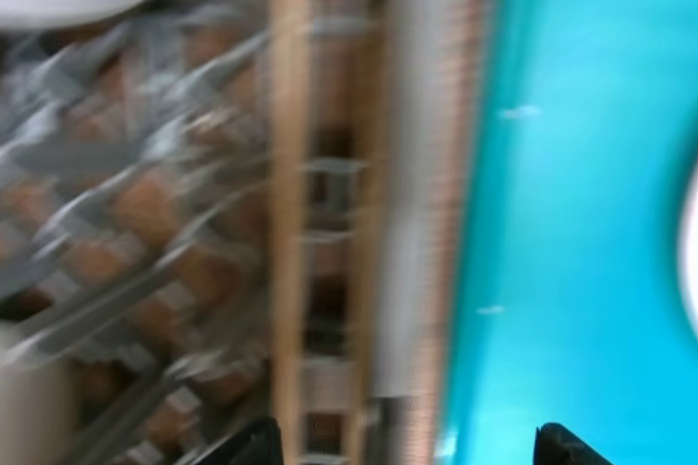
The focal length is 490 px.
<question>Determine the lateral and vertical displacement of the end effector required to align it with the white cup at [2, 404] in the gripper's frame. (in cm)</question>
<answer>left: 14.6 cm and down: 4.7 cm</answer>
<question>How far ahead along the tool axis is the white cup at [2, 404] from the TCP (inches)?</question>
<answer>2.5 in</answer>
